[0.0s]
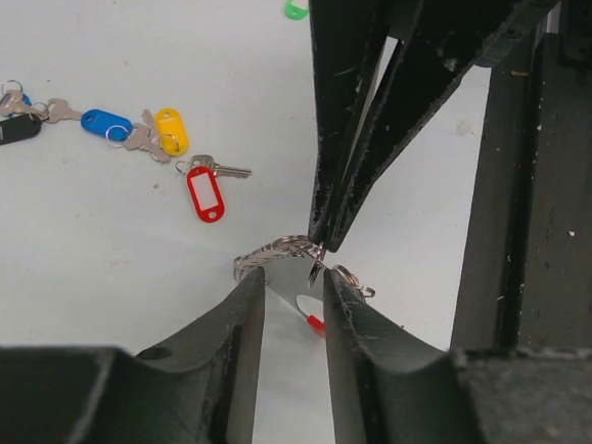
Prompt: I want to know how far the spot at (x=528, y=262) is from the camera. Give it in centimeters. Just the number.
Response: 28.9

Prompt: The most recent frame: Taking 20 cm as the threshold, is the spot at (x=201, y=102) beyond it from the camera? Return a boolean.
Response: true

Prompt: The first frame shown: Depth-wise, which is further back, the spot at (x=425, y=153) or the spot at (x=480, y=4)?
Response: spot at (x=425, y=153)

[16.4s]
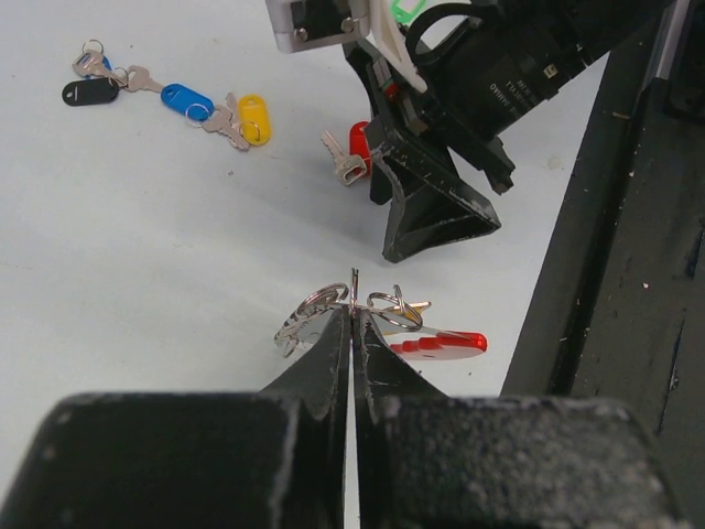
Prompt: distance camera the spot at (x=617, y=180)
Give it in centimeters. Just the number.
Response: 34.3

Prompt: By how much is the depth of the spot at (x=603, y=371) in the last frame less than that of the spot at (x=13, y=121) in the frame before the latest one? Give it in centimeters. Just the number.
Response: 5.4

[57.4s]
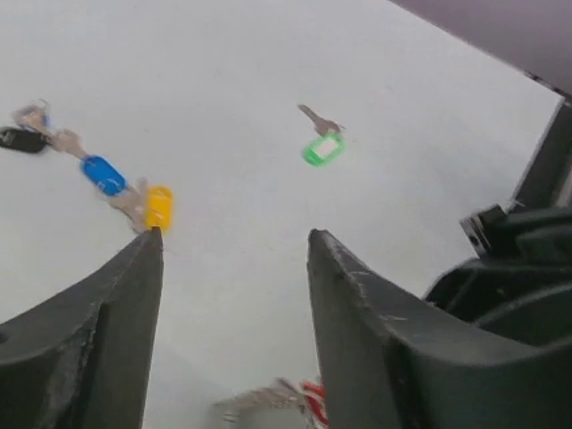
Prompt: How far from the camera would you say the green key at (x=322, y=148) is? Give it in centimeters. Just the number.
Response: 53.2

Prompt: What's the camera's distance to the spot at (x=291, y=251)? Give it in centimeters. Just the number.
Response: 45.7

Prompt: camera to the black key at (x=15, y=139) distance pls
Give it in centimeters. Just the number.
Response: 44.4

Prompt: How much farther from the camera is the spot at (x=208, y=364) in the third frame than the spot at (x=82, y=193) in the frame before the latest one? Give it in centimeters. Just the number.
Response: 5.5

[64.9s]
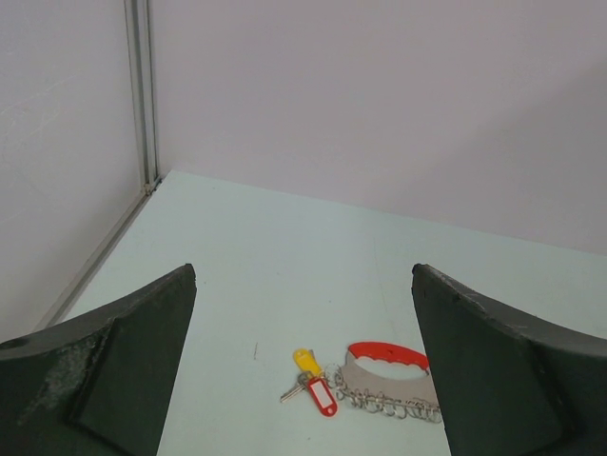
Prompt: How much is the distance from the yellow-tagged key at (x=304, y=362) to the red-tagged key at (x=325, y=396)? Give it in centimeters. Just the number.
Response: 5.0

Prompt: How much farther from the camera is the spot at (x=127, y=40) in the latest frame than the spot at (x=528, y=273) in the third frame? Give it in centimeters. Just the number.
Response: 40.7

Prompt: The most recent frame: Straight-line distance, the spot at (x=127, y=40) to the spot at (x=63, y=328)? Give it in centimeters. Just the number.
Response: 64.2

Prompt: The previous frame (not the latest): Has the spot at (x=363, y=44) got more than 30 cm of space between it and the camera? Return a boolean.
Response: true

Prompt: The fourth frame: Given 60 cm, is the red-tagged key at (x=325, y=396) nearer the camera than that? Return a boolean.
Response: true

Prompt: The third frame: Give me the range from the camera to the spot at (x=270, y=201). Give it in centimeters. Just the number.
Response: 48.1

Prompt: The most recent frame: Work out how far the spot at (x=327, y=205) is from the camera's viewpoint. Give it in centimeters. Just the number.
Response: 76.5

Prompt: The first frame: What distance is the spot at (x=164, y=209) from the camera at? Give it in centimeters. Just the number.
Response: 31.8

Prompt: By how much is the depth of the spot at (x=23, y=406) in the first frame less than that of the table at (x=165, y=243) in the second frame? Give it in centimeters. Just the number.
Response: 28.9

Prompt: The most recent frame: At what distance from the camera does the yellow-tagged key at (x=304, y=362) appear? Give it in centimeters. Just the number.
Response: 47.2

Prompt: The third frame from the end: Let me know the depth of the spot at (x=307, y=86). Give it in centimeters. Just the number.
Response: 36.0

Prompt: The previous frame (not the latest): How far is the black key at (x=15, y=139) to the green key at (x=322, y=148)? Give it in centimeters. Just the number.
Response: 29.2

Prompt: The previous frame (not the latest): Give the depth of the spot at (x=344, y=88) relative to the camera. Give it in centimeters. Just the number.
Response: 59.2

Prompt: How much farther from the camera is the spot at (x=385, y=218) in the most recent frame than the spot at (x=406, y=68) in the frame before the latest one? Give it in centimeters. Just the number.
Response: 12.9

